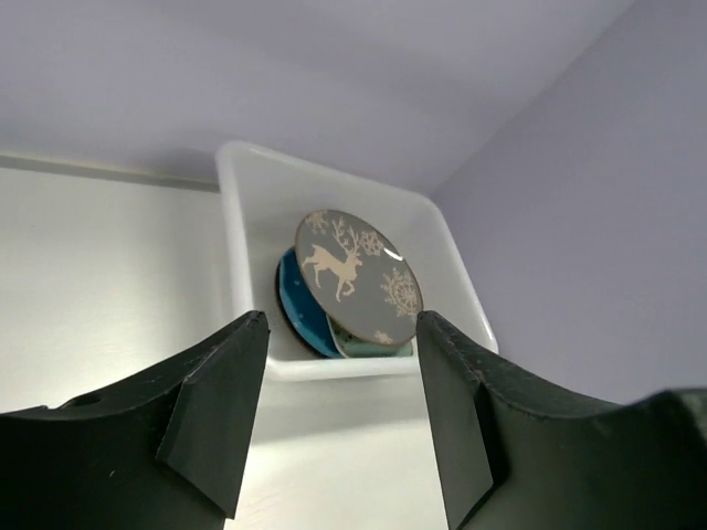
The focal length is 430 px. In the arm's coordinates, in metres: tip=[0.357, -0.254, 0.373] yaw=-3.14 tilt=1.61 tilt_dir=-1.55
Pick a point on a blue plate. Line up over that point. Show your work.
Blue plate: at (303, 311)
Going straight down, the gripper lands at: (120, 517)
Offset right in the picture: about 0.119 m
Offset up in the picture: about 0.223 m
Picture right, in the arm's axes = (cos(yaw), sin(yaw)) = (cos(-3.14), sin(-3.14)) = (-1.000, -0.002)
Picture up, in the arm's axes = (-sin(yaw), cos(yaw)) = (0.002, -1.000)
Move = offset right * picture right + offset up * picture up = 0.119 * (-1.000, -0.002) + 0.223 * (0.002, -1.000) = (-0.119, -0.223) m
New position = tip + move = (0.357, -0.254) + (-0.119, -0.223) = (0.238, -0.477) m
Distance to move = sqrt((-0.119)^2 + (-0.223)^2) = 0.253 m
Lined up before the move (within 0.02 m)? 0.253 >= 0.02, so no
